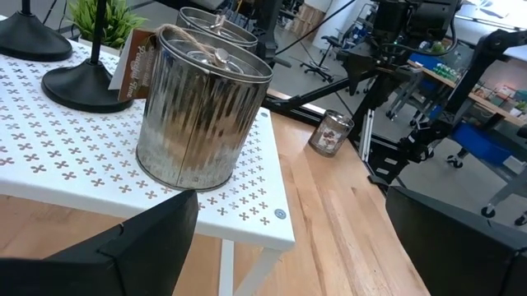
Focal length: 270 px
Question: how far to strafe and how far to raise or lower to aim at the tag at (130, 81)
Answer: Left: 102mm, then up: 38mm

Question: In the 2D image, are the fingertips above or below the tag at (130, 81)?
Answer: Below

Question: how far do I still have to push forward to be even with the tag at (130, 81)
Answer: 87mm

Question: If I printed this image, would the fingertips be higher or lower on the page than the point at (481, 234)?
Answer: Higher

